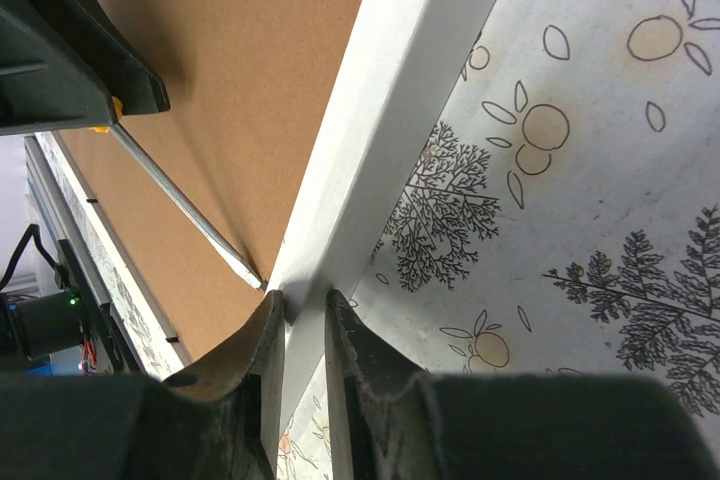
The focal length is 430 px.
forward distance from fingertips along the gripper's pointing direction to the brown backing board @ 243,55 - 0.061 m
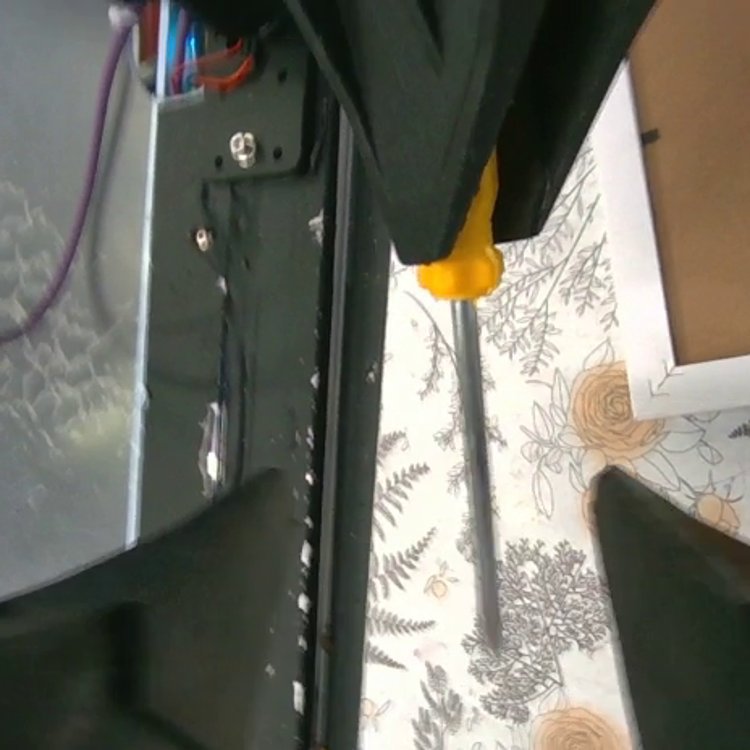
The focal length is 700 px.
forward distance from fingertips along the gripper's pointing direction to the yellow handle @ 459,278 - 0.020 m
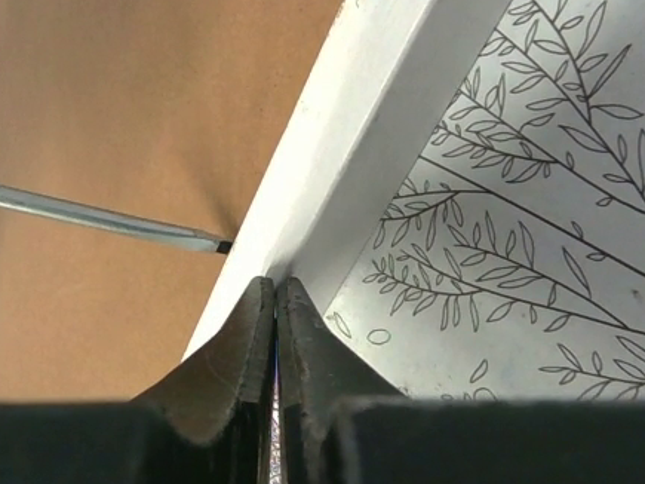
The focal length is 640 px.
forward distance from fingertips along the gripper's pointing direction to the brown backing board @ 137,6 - 0.091 m
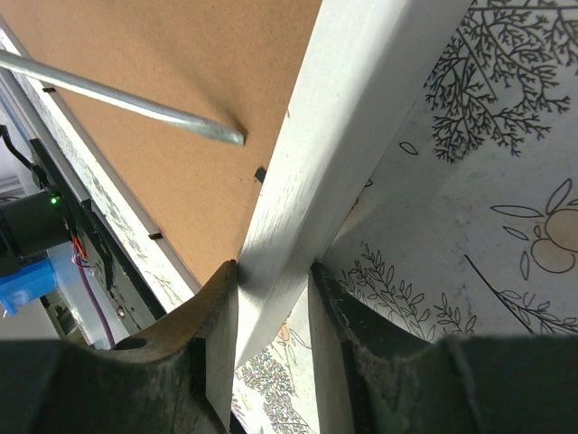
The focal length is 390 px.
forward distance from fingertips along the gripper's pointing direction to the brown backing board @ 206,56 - 0.066 m
